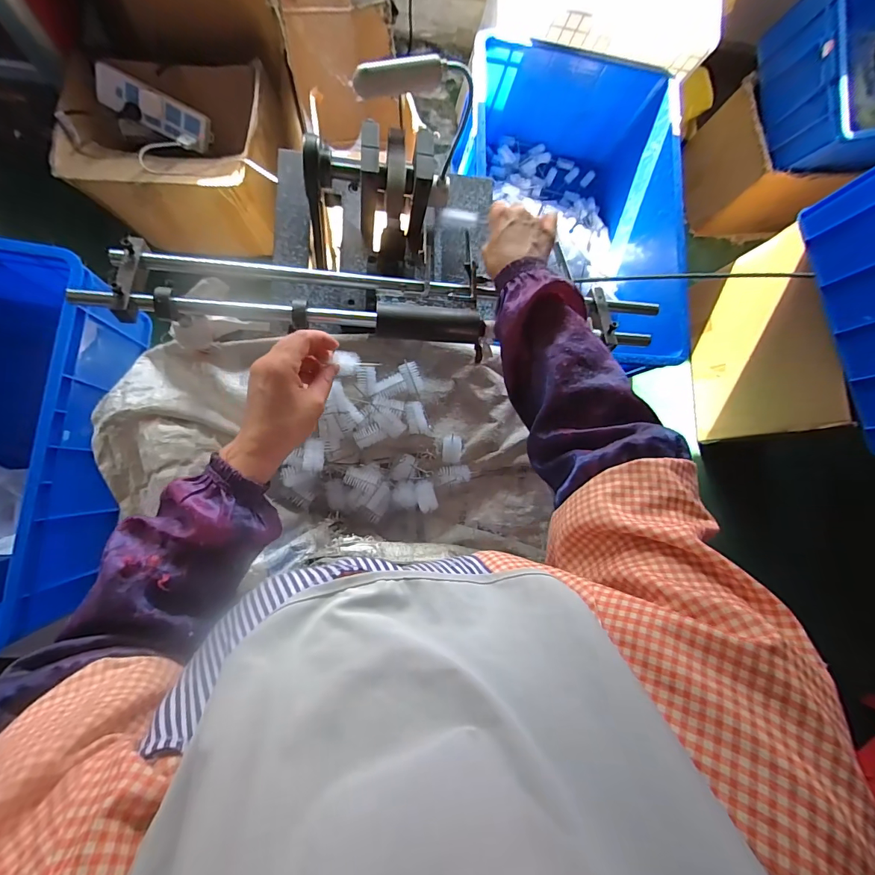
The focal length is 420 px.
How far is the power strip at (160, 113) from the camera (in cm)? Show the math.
Endpoints: (94, 78), (211, 140)
Physical size ~ 29.9 cm
Size in the image = sqrt((211 - 94)**2 + (140 - 78)**2) = 132 px
Distance from the camera = focal length * physical size / size in the image = 420 * 29.9 / 132 = 95.1 cm
